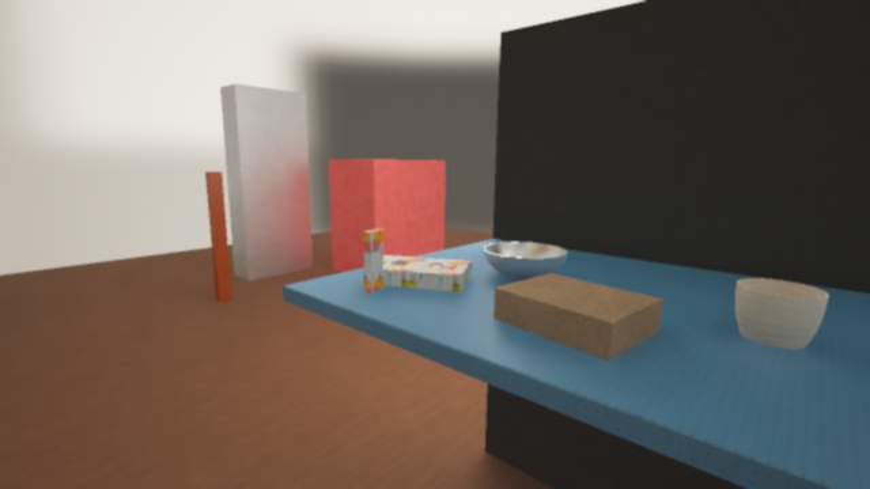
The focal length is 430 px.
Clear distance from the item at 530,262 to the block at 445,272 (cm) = 3.0
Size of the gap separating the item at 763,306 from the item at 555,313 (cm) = 9.9
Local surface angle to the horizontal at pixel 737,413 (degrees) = 0
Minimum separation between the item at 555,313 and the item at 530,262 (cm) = 9.0
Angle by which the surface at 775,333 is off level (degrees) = 75
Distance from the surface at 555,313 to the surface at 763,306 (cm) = 26.3
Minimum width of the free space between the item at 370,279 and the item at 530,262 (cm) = 21.6
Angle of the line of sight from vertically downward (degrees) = 79
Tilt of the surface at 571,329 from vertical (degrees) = 0
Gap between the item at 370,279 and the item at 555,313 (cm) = 23.2
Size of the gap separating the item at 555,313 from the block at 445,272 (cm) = 12.9
